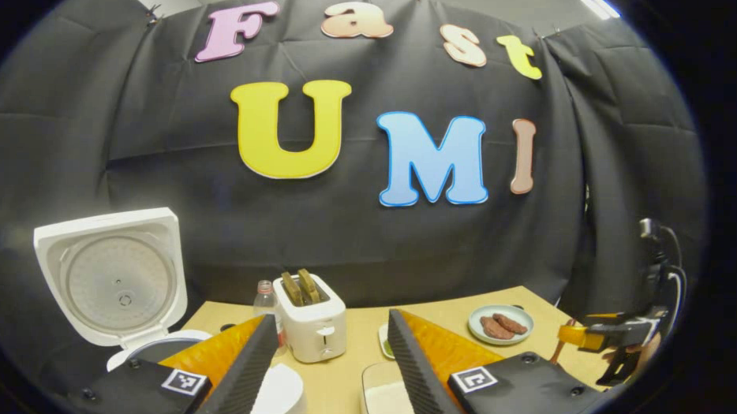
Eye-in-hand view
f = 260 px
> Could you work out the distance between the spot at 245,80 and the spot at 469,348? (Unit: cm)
Just about 84.0cm.
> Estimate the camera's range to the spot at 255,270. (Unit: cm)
Roughly 70.4cm from the viewpoint.
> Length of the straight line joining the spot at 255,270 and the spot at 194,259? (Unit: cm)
21.1cm or so.
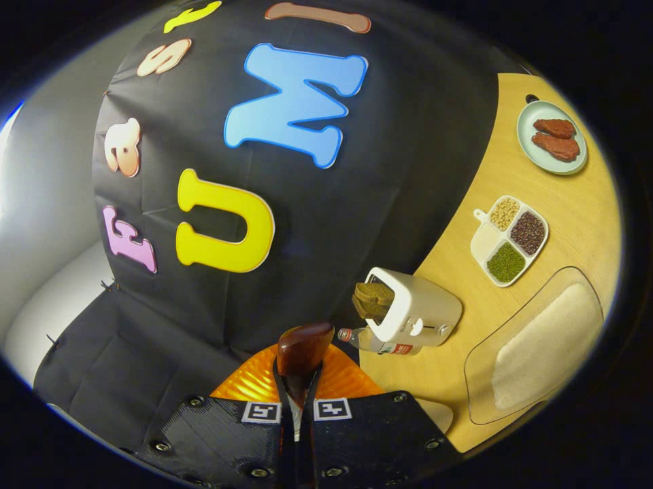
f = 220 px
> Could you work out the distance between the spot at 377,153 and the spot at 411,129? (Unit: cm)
Just about 11.2cm.
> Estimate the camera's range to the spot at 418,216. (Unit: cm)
Roughly 52.3cm from the viewpoint.
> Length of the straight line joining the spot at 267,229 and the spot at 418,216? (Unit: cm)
39.3cm or so.
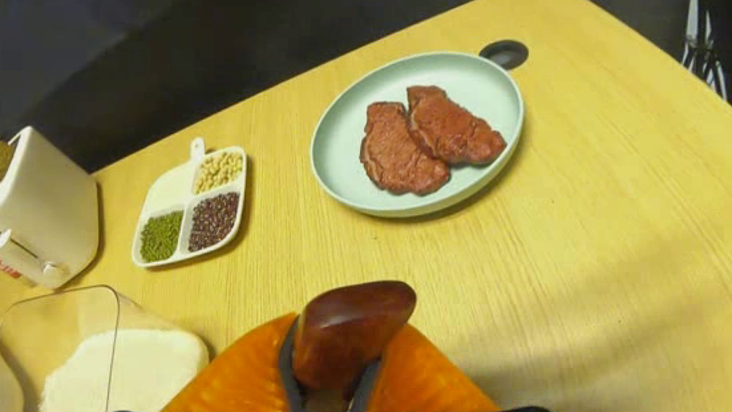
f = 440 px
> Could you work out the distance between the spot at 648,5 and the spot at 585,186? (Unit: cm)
Just about 49.6cm.
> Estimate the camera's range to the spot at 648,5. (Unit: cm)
Roughly 50.4cm from the viewpoint.
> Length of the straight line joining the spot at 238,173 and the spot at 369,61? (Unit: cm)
21.6cm or so.
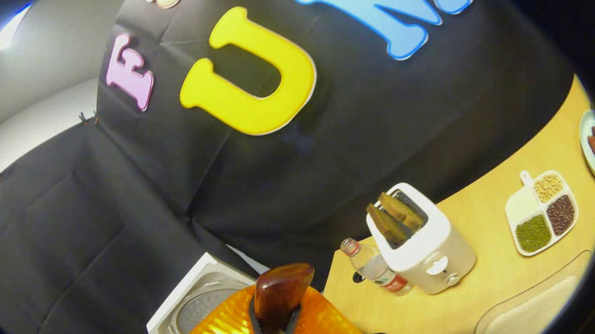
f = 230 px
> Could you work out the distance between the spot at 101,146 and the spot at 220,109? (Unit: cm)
Just about 54.8cm.
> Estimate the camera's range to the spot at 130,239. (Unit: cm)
Roughly 60.9cm from the viewpoint.
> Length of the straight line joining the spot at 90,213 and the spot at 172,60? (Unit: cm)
76.9cm or so.
